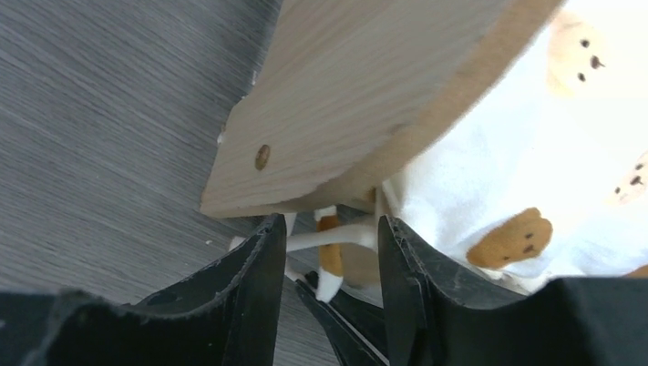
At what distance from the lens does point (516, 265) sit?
179 millimetres

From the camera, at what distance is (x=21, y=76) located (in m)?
0.218

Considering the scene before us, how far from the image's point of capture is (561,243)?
0.176 meters

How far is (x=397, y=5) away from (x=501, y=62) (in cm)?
4.6

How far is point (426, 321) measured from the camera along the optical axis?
72 mm

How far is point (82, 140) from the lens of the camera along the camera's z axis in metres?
0.229

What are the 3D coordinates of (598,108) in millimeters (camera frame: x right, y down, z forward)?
(115, -31, 158)

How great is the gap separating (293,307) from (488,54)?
23.8 centimetres

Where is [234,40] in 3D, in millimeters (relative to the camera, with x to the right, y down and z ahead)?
(-63, -101, 281)

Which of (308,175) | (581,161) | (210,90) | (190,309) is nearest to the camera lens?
(190,309)

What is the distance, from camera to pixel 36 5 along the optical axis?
22.5 centimetres

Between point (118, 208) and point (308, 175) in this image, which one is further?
point (118, 208)

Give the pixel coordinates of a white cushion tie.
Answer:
(337, 240)

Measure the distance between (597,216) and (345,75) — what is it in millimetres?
153

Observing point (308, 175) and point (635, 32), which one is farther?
point (635, 32)

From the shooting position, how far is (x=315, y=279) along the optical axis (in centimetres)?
20.2

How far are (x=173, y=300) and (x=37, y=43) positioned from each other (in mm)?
221

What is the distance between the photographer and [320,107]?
5.63 inches
